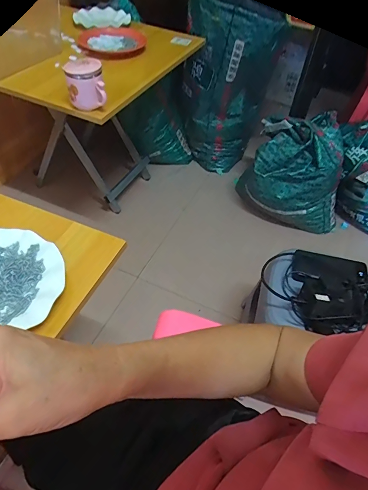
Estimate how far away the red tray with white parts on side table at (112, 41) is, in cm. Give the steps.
Endpoints: (77, 43), (146, 43)
Actual span ~ 21.1 cm
Apparent span = 146 - 77 = 69 px
Focal length ~ 340 px
Distance from the camera = focal length * actual span / apparent span = 340 * 21.1 / 69 = 104.0 cm
